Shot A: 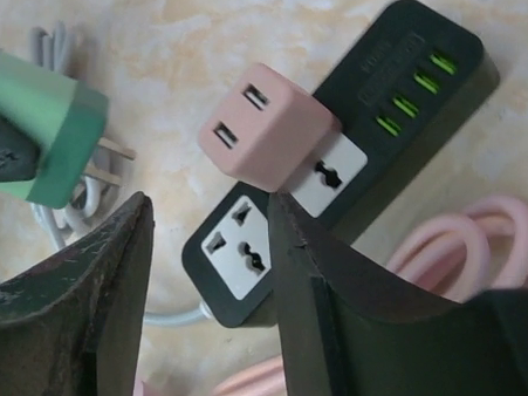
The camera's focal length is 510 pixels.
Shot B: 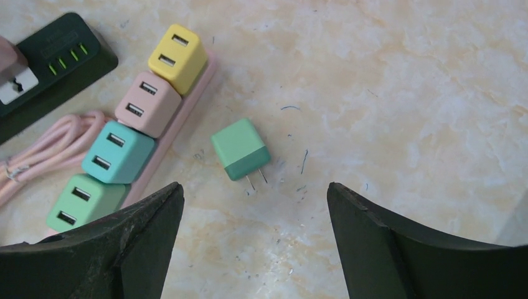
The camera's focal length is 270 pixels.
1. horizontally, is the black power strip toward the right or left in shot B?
Left
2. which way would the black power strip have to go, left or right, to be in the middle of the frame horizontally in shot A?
Left
